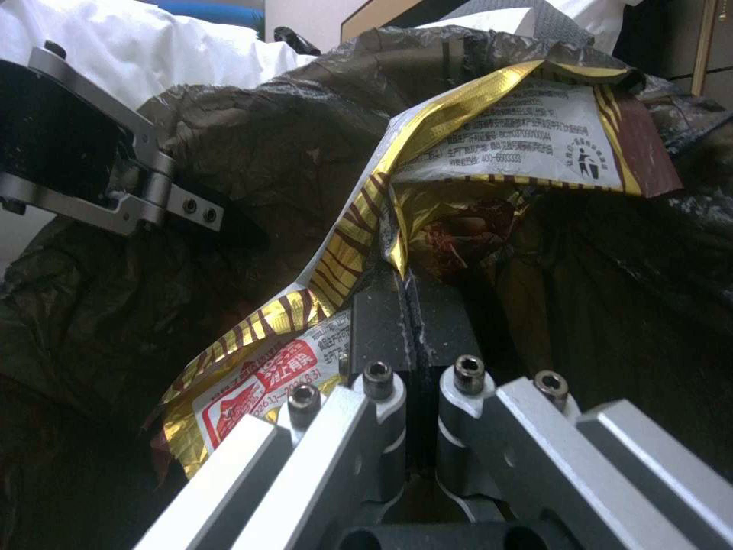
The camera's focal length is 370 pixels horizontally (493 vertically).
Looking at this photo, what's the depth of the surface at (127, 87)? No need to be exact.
Estimated at 39 centimeters.
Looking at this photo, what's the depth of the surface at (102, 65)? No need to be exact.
Estimated at 38 centimeters.
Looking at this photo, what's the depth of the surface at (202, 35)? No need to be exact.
Estimated at 43 centimeters.
